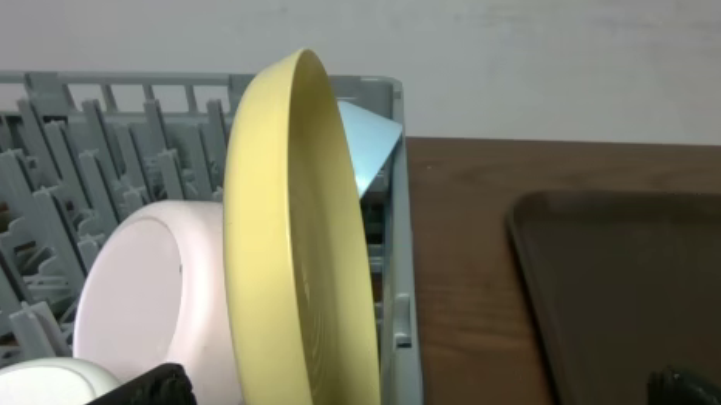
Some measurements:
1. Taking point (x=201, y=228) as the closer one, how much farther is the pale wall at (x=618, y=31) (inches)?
11.9
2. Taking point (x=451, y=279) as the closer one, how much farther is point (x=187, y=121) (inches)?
3.5
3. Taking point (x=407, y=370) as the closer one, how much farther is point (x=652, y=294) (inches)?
6.5
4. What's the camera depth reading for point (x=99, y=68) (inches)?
24.2
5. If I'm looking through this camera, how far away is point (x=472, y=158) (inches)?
22.0
